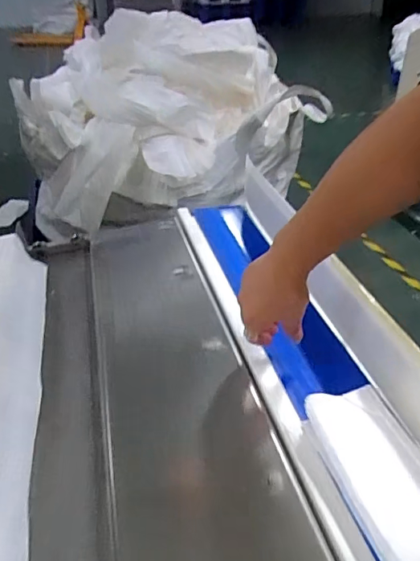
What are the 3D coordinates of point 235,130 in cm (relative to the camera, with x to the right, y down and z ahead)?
(7.2, -42.1, 131.7)

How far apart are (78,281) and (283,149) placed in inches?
37.88

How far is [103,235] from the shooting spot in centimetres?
83.3

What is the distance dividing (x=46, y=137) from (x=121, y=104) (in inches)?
8.55

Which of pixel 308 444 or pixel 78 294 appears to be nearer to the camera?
pixel 308 444

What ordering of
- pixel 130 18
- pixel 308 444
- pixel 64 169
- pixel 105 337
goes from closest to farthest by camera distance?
pixel 308 444, pixel 105 337, pixel 130 18, pixel 64 169

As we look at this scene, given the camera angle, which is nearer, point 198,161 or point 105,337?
point 105,337

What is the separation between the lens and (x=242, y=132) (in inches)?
51.32

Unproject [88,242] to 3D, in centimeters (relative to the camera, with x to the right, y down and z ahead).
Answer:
(-20.7, -6.5, 80.7)

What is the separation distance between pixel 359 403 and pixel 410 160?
25.3cm

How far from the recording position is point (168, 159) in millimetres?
1260

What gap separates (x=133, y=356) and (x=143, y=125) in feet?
2.595

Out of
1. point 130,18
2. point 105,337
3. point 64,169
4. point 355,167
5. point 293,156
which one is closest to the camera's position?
point 355,167

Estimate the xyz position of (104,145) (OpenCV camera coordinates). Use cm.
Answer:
(-28.3, -36.4, 126.1)

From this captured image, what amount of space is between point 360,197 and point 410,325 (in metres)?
1.363

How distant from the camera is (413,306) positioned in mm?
1692

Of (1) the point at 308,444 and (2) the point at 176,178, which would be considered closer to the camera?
(1) the point at 308,444

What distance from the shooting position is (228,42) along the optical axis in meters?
1.211

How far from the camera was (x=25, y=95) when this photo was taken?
49.77 inches

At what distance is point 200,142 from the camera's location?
128.0cm

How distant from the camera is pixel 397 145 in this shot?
0.406 meters

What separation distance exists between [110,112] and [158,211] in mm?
298

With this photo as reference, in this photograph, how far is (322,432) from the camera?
1.542 feet
